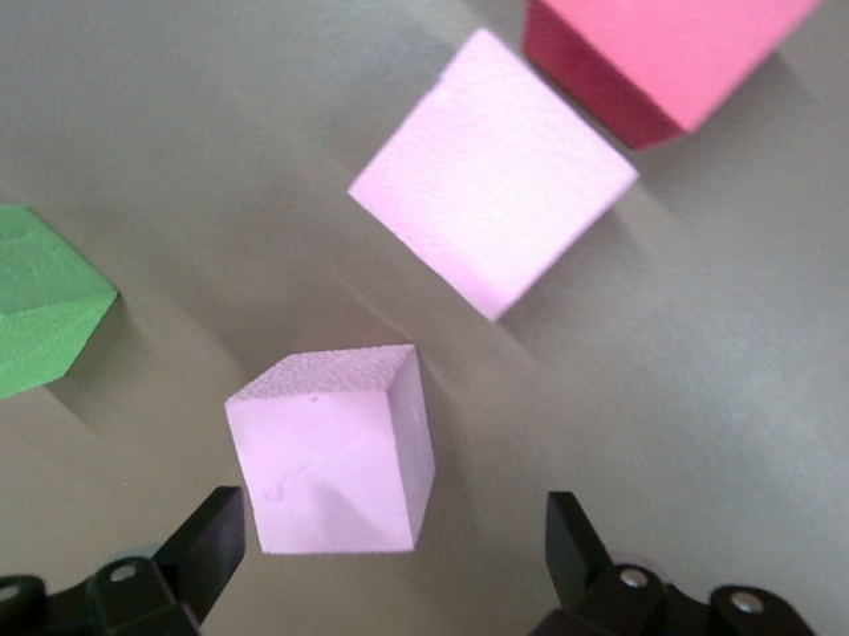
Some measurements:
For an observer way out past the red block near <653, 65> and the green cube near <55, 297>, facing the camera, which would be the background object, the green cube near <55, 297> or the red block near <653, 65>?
the red block

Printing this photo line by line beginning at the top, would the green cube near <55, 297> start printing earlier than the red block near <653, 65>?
no

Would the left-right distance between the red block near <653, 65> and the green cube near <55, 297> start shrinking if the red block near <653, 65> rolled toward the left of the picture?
yes

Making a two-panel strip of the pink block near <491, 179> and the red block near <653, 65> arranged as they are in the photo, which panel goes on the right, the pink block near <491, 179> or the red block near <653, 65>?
the red block

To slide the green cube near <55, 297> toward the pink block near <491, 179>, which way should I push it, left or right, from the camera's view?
right

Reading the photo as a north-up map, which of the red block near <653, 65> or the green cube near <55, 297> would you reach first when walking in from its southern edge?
the green cube

